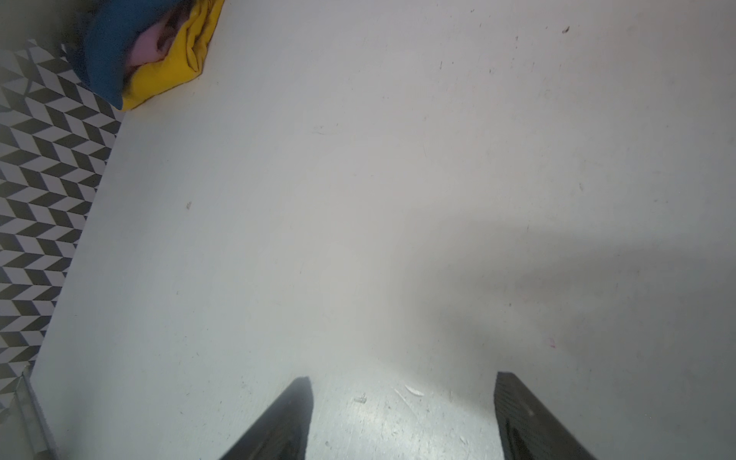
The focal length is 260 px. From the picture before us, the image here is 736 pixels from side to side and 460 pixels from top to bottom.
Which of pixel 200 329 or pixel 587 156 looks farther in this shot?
pixel 200 329

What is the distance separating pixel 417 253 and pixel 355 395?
0.291ft

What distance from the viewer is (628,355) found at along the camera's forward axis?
107 millimetres

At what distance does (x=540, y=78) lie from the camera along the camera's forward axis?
14.8cm

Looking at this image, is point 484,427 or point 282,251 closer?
point 484,427

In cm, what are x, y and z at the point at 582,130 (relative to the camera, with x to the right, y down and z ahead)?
(10.7, -5.1, 13.3)

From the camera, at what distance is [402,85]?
191mm

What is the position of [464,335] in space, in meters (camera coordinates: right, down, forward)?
(0.047, 0.049, 0.136)

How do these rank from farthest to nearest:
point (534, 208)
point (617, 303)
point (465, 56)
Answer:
1. point (465, 56)
2. point (534, 208)
3. point (617, 303)

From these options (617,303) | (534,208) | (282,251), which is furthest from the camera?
(282,251)

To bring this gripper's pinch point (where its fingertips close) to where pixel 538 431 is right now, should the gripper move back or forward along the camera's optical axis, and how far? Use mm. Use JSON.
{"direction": "back", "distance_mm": 30}

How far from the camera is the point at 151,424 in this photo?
0.241 metres

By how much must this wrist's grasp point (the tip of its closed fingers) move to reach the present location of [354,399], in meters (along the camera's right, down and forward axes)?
(-0.018, 0.042, 0.062)

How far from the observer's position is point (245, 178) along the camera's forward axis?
0.254 m

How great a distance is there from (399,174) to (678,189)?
0.439 feet

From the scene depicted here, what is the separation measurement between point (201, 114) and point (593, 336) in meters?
0.414

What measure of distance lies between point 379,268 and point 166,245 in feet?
0.896

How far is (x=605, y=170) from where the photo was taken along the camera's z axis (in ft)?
0.411

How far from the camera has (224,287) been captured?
23.4cm

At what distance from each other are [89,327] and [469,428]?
473mm

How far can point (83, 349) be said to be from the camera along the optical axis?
0.332 m

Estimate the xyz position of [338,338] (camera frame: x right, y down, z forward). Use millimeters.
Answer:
(-24, 64, 170)

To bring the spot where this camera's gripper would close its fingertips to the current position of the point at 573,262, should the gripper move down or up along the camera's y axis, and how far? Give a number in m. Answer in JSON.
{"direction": "up", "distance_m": 0.039}

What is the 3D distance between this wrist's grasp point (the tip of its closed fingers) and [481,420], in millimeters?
64

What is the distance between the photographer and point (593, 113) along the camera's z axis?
0.435 feet

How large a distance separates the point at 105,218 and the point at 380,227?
18.34 inches
